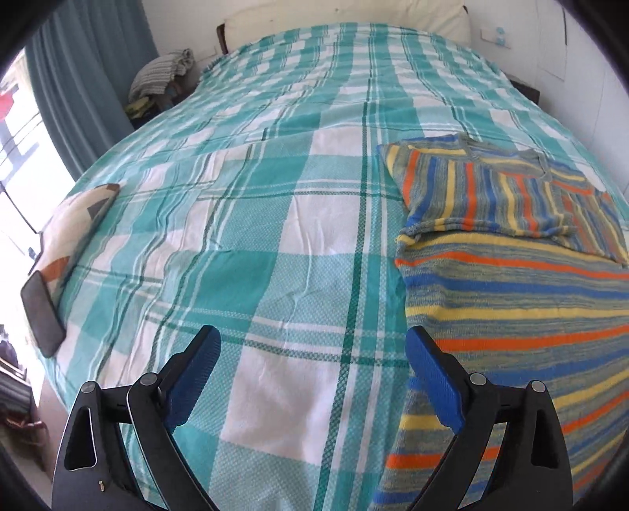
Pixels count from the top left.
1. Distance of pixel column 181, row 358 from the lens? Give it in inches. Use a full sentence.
The picture puts pixel column 181, row 358 at a depth of 3.1 inches.
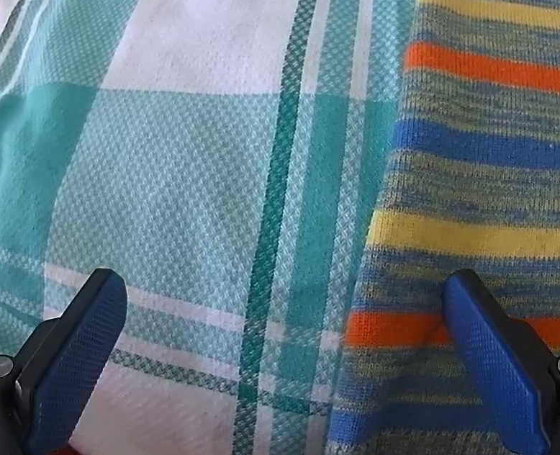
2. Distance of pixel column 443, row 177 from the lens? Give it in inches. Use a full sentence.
The picture puts pixel column 443, row 177 at a depth of 4.6 inches.
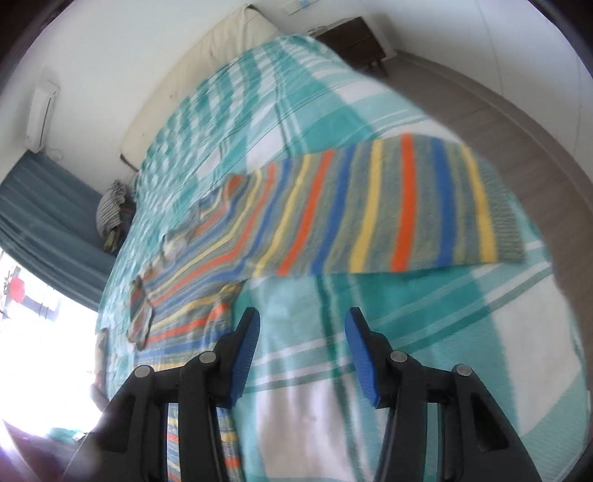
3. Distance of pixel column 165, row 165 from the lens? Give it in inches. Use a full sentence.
The picture puts pixel column 165, row 165 at a depth of 46.9 inches.
